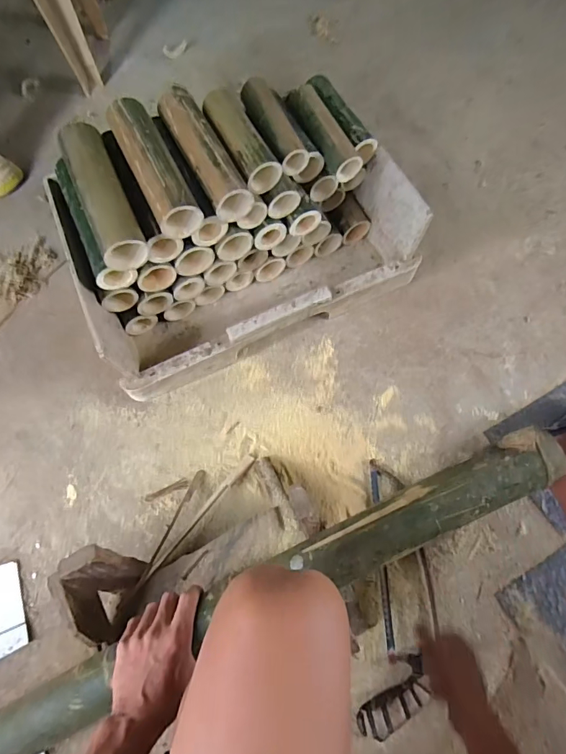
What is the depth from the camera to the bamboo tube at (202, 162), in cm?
70.8
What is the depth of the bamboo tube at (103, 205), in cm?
68.5
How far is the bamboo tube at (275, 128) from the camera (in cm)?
75.7
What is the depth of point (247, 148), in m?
0.690
